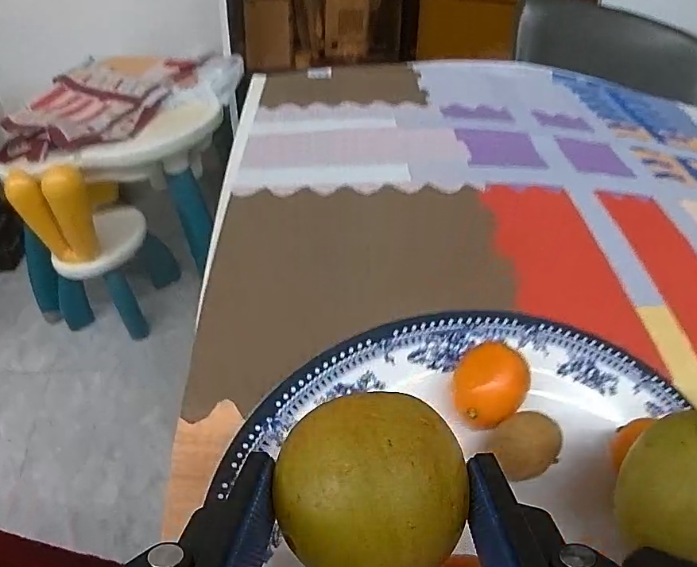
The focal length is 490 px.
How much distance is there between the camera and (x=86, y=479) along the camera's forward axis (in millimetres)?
894

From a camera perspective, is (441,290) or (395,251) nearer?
(441,290)

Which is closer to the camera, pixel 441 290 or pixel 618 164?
pixel 441 290

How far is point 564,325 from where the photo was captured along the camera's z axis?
212 millimetres

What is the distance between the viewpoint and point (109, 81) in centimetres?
112.1

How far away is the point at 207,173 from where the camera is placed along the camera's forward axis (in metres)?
1.213

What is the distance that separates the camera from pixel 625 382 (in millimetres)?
191

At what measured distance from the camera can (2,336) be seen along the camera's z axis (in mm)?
1193

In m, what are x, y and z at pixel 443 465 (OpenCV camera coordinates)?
(0.021, 0.040, 0.100)

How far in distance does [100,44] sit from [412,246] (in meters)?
1.464

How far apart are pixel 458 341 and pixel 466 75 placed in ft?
1.352

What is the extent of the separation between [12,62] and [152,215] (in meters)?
0.798

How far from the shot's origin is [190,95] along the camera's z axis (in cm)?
105.4

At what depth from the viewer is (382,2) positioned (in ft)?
3.527

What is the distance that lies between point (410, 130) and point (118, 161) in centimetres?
76.4

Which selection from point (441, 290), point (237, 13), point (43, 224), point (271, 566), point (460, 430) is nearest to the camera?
point (271, 566)

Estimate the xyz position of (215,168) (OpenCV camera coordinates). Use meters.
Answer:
(-0.342, -0.300, 1.213)

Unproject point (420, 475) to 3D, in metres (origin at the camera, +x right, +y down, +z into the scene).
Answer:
(0.015, 0.040, 0.097)

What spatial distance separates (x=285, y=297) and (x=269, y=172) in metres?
0.130

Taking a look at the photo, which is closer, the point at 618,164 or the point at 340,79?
the point at 618,164

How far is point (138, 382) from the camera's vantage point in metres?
1.092

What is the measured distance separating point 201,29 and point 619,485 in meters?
1.514

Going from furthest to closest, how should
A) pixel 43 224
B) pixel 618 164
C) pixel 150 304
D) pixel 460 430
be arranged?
pixel 150 304 → pixel 43 224 → pixel 618 164 → pixel 460 430
